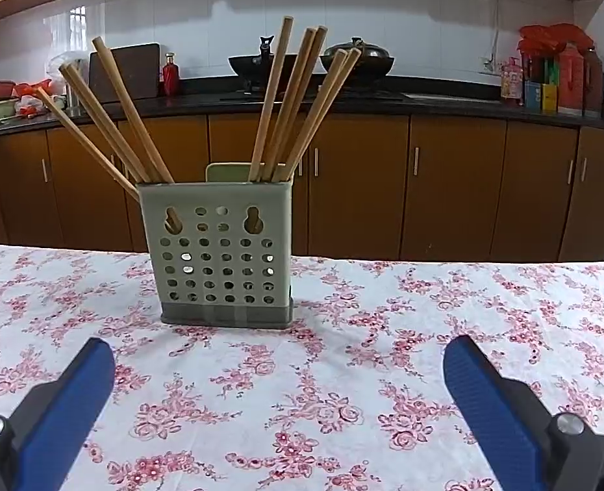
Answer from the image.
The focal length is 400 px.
less depth (the surface at [547, 223] vs the surface at [288, 110]) = surface at [288, 110]
measured distance the surface at [468, 478] to the surface at [451, 456] (cm) = 2.2
the surface at [468, 478]/the surface at [356, 45] farther from lens = surface at [356, 45]
the surface at [453, 147] observed depth (cm) = 144.0
